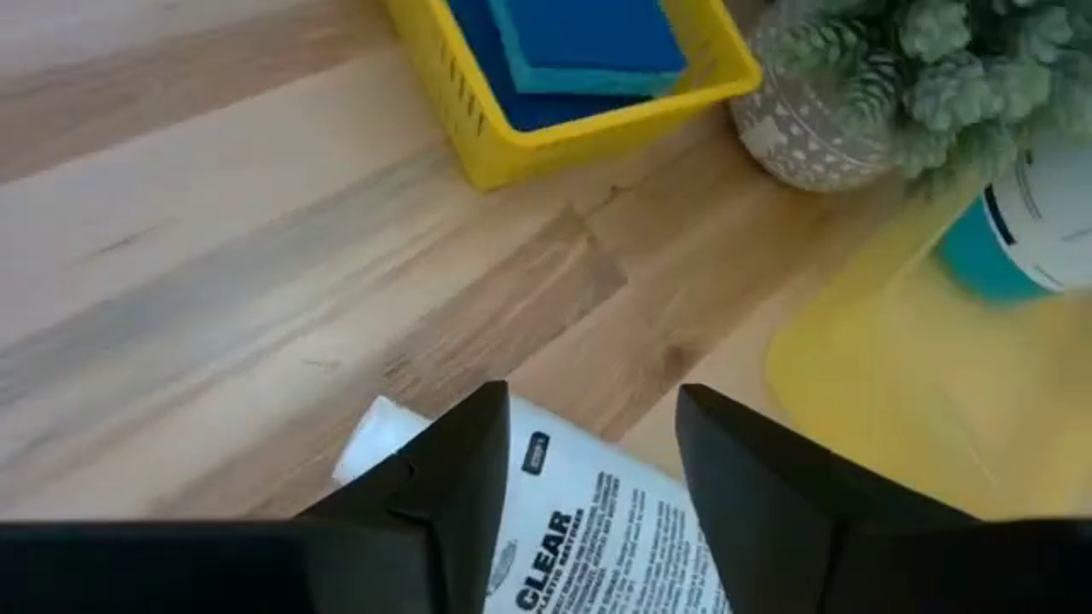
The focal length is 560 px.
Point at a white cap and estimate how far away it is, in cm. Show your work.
Location: (393, 425)
Endpoints: (334, 468), (405, 409)
Size in pixels = sqrt((405 - 334)^2 + (468 - 409)^2) = 92 px
Real size ≈ 2.5 cm
Depth = focal length * real size / size in pixels = 560 * 2.5 / 92 = 15.2 cm
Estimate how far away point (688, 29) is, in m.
0.22
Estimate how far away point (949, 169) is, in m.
0.21
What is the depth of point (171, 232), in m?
0.17
